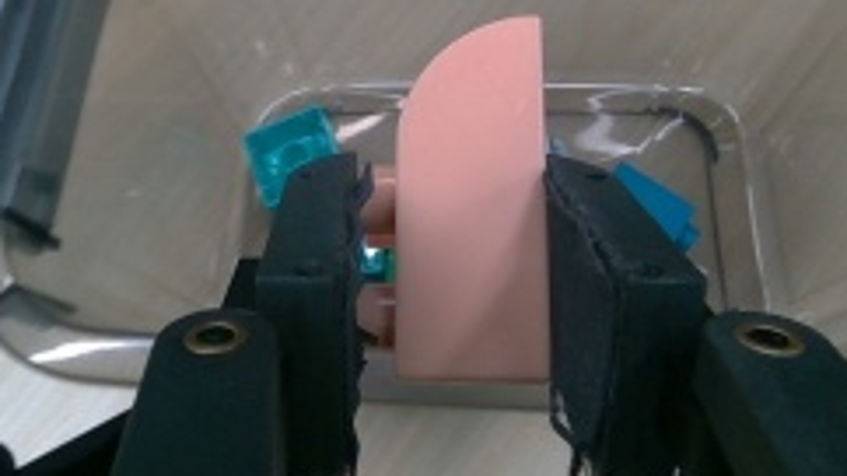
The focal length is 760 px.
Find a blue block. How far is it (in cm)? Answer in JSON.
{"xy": [285, 141], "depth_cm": 28.8}
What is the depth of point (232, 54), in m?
0.29
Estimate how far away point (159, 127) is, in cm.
24.4
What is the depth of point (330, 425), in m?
0.08
